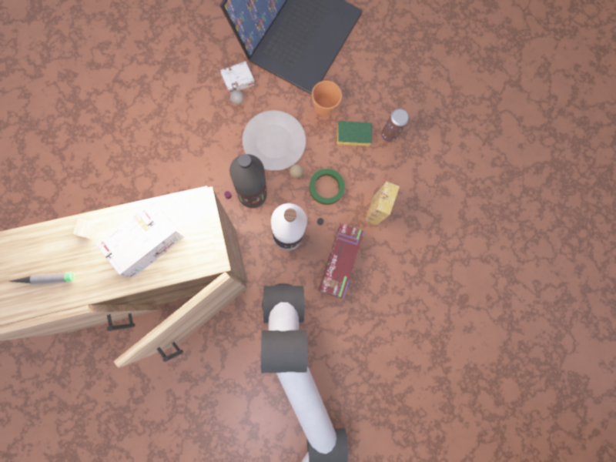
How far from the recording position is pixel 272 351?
0.903 metres

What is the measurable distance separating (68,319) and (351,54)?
1.126 meters

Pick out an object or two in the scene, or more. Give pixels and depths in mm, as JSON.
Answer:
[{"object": "marker", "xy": [46, 278], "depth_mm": 753}, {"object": "box", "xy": [382, 203], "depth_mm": 1151}, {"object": "bottle", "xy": [288, 226], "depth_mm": 1010}]

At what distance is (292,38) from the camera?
1.383m

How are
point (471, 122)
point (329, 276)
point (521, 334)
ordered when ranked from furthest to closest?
point (471, 122) → point (521, 334) → point (329, 276)

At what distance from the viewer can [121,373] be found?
1.185m

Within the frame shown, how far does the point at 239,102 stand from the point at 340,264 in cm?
58.9

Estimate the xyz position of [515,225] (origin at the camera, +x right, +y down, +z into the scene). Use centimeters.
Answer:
(65.1, -1.6, 133.7)

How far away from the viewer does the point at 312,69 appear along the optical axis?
4.491 feet

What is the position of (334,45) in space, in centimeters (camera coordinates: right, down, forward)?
(8.7, -60.6, 138.9)

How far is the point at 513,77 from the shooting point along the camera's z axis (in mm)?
1427

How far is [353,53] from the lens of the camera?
140.2 centimetres

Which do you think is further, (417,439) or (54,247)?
(417,439)

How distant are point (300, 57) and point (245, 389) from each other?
1.031 metres

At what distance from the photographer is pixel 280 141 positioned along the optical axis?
1.328 meters

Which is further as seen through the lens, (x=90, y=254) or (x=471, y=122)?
(x=471, y=122)

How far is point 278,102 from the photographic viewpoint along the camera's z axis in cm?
135.5

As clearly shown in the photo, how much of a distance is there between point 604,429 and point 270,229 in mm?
1140
